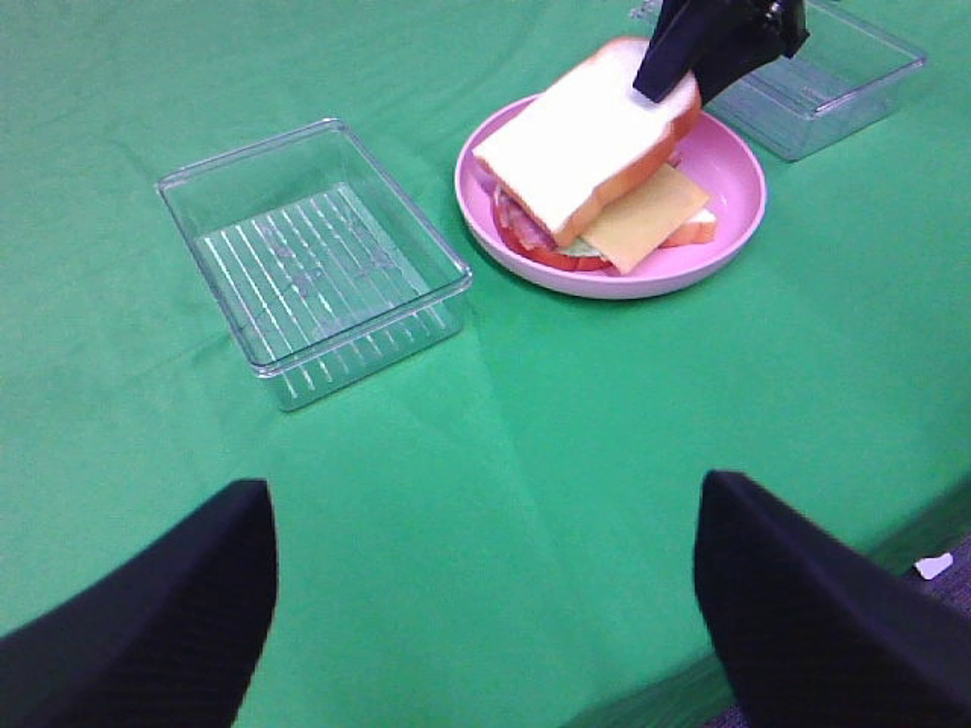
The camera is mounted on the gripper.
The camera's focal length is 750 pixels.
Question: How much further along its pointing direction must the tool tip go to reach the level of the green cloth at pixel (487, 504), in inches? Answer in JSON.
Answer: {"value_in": 9.2}

